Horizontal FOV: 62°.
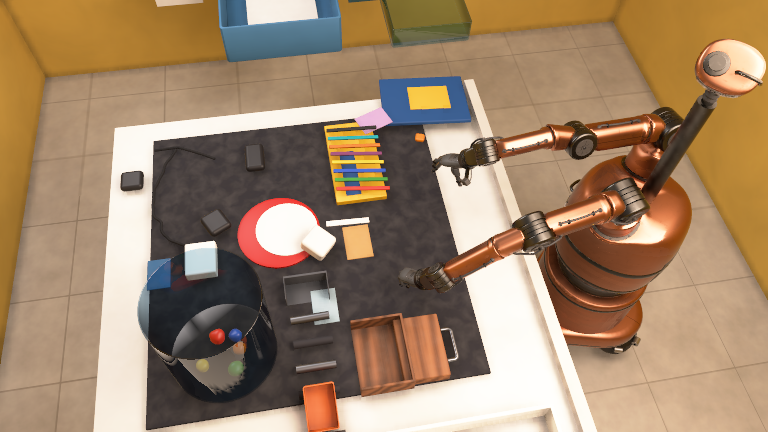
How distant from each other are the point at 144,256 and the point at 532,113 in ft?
7.32

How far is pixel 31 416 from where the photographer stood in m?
2.54

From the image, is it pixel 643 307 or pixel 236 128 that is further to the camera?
pixel 643 307

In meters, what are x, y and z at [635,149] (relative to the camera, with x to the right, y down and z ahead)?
(0.822, -0.217, 2.091)

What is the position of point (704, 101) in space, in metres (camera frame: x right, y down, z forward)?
(0.842, -0.301, 1.681)

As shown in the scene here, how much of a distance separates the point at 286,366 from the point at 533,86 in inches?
93.04

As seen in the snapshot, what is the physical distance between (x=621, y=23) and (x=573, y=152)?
2.32 metres

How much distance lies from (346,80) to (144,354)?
2.10m

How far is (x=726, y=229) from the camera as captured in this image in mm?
3125

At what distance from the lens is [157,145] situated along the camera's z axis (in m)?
2.39

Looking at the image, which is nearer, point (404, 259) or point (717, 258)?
point (404, 259)

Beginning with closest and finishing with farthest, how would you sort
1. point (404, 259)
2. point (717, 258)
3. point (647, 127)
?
point (647, 127) < point (404, 259) < point (717, 258)

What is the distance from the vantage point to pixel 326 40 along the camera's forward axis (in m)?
2.64

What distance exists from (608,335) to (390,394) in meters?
1.06

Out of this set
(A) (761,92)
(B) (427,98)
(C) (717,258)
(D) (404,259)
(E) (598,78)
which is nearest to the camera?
(D) (404,259)

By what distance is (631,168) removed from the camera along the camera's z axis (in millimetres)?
2103

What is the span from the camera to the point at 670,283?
295.1 centimetres

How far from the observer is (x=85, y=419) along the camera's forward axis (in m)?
2.54

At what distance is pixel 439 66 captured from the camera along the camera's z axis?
369.4 centimetres

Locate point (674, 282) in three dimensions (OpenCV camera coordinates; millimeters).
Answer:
(1342, 307, 2955)

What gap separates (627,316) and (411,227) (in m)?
1.01

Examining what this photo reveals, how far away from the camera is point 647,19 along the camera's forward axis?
357.8 centimetres

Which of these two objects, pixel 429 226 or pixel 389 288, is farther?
pixel 429 226
